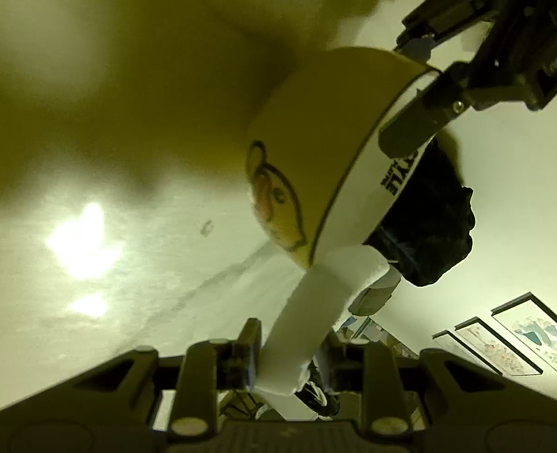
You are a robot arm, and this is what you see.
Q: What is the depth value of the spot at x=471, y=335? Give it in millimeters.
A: Roughly 2332 mm.
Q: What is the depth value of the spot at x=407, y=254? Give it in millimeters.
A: Roughly 1134 mm.
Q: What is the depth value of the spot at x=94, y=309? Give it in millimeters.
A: Roughly 187 mm.
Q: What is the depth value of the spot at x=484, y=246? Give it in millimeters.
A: Roughly 1475 mm.
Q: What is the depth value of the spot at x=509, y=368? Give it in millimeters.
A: Roughly 2136 mm.
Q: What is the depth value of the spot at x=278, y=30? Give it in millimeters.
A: Roughly 169 mm.
